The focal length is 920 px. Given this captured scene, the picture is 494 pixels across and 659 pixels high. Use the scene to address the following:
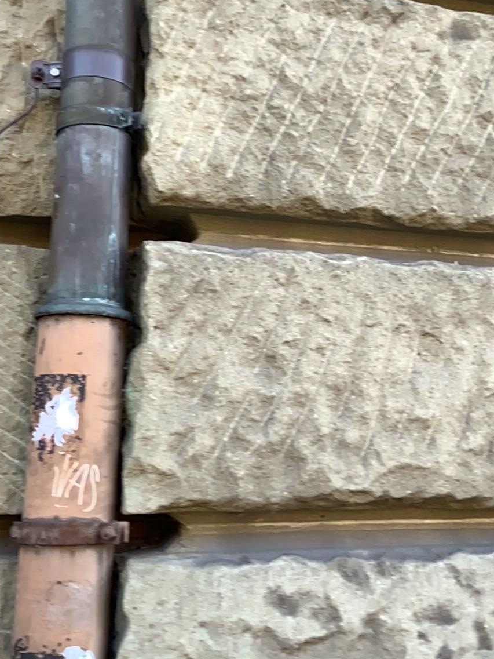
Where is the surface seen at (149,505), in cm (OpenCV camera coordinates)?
(-15, 27, 148)

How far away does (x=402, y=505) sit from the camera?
5.34 ft

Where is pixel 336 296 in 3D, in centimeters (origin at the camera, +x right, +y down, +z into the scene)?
(15, -6, 158)

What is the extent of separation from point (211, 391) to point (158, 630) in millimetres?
365

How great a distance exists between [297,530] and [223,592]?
0.66ft

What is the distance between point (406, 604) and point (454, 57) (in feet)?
3.29

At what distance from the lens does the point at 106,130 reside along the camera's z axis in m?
1.57

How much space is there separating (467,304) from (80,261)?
2.24ft

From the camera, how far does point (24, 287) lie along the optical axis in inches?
61.8

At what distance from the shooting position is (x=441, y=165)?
1691 millimetres

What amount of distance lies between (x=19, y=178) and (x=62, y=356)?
35 centimetres

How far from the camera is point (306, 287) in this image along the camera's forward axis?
156 centimetres

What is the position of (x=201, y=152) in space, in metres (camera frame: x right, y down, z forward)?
(-0.08, -0.30, 1.56)

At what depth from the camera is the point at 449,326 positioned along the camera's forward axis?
5.35 feet

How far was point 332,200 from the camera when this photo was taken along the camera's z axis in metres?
1.63

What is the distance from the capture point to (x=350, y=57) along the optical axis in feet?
5.46

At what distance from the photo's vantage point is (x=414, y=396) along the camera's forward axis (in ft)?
5.23
